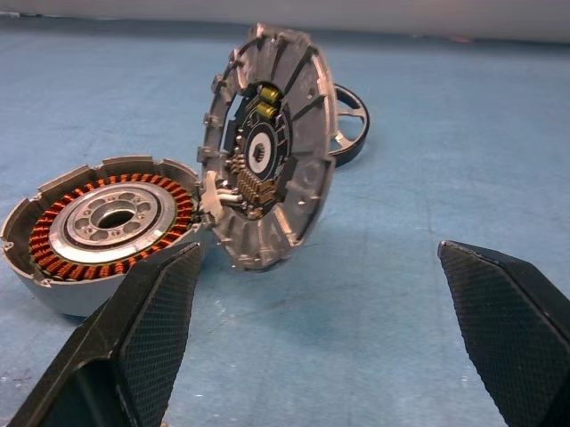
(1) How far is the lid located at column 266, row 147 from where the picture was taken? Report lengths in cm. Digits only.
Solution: 14.5
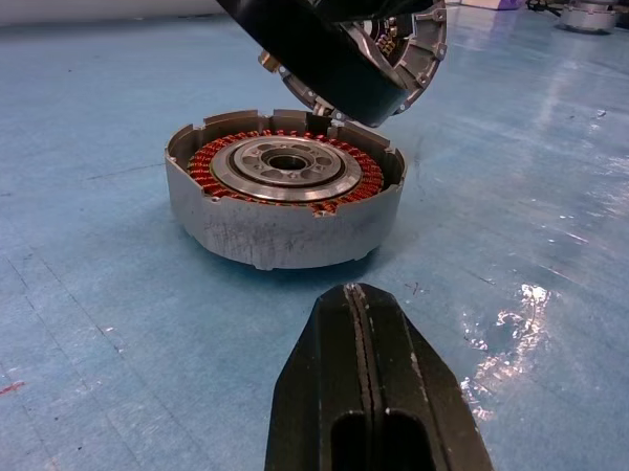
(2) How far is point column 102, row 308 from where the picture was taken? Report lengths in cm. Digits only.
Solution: 13.1
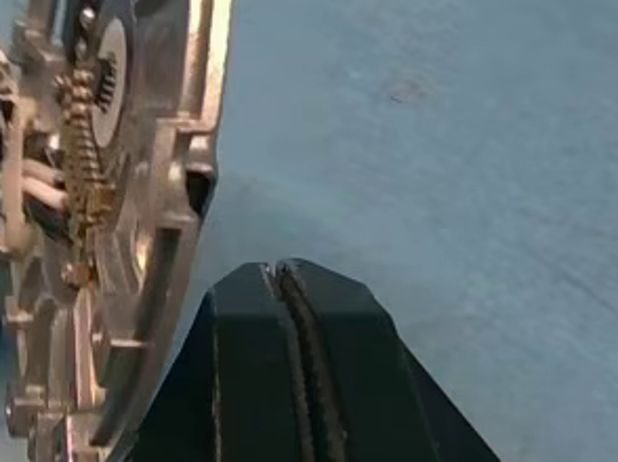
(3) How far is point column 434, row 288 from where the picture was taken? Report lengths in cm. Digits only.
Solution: 19.4
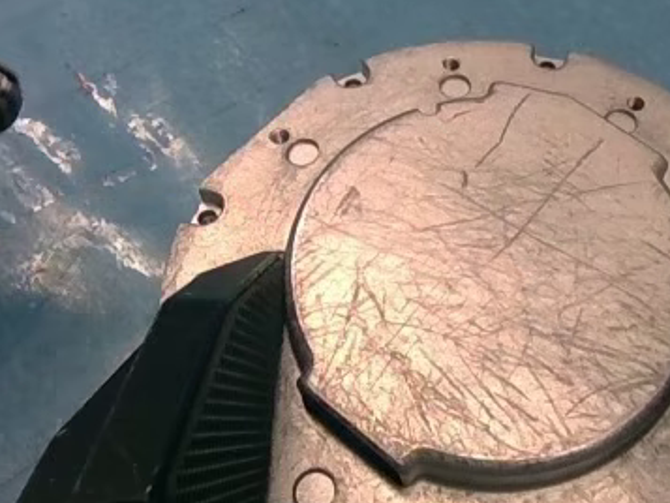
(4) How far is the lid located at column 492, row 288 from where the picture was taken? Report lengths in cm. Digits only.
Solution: 9.6
